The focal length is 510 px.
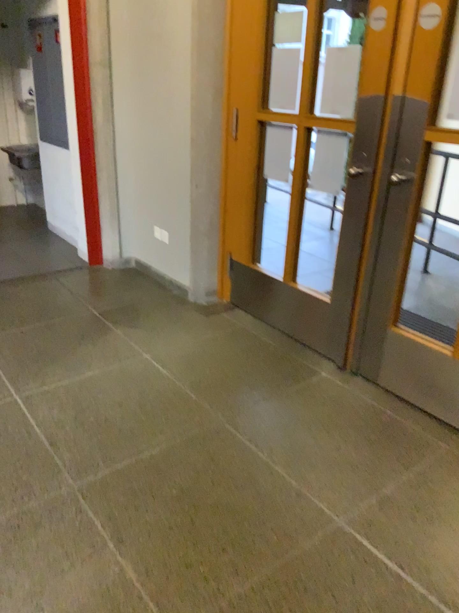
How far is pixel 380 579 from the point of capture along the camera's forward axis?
1.55 metres

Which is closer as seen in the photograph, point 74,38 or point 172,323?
point 172,323

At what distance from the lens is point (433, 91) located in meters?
2.01

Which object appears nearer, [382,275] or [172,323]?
[382,275]

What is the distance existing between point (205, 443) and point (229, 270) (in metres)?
1.47

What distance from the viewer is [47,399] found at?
2.35m

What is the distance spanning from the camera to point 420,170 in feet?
7.02

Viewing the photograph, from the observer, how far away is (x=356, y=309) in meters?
2.56

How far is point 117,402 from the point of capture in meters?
2.35

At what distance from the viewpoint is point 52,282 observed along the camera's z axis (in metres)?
3.68

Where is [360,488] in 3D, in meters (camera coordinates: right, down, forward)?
(0.49, 0.70, 1.90)

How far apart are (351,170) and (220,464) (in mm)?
1458

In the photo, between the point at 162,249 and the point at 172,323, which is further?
the point at 162,249

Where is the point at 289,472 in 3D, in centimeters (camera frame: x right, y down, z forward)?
(23, 66, 197)

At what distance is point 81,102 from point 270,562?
10.5 ft

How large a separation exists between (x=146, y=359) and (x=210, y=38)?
180cm

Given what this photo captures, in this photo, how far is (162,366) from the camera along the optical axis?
2658mm

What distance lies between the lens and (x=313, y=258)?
167 inches

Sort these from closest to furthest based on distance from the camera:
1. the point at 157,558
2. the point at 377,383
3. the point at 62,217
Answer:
1. the point at 157,558
2. the point at 377,383
3. the point at 62,217

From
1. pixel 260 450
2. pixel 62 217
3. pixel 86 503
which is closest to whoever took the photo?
pixel 86 503

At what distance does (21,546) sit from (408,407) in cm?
172

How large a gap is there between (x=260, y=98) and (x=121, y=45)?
1.31 metres

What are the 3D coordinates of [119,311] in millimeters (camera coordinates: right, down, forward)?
(-703, 74, 3283)
